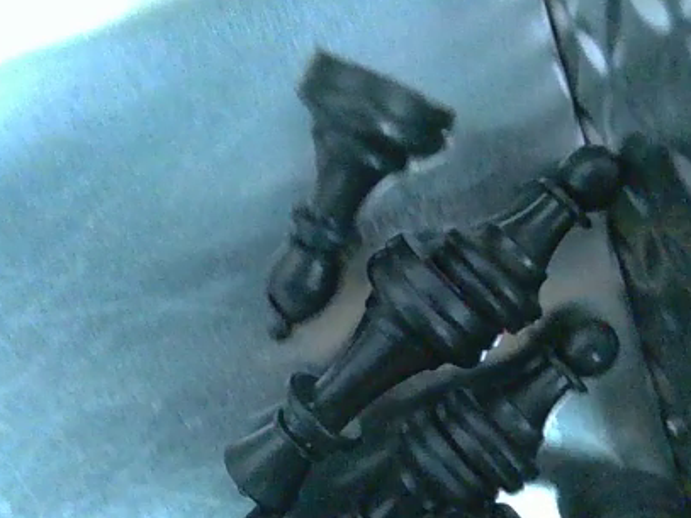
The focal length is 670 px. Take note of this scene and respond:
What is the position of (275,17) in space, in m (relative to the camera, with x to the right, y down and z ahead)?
(-0.009, -0.032, 0.093)

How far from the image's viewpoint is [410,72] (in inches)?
3.61

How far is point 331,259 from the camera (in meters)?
0.08

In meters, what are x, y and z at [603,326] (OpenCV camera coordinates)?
(0.033, 0.009, 0.083)

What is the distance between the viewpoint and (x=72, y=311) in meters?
0.10

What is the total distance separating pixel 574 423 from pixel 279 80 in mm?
63

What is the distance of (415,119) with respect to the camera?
75 mm

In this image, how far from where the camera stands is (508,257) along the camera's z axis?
0.08m

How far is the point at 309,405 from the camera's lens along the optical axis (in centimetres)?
8.4

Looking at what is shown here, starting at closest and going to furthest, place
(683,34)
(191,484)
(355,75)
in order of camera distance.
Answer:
(683,34), (355,75), (191,484)

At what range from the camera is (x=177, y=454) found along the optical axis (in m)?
0.10

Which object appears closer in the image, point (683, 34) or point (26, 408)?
point (683, 34)

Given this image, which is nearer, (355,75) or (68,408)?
(355,75)

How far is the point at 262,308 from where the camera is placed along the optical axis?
9.5cm

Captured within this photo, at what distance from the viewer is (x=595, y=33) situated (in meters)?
0.07

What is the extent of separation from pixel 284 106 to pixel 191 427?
47 mm

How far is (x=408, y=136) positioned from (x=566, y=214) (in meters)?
0.02

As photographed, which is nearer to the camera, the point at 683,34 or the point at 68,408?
the point at 683,34

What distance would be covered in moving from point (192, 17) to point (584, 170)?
5.6 centimetres

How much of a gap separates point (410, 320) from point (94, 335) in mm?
48

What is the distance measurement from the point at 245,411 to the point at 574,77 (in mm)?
64

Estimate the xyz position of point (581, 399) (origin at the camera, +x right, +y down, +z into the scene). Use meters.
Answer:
(0.034, 0.020, 0.092)

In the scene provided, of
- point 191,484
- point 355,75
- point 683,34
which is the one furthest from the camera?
point 191,484
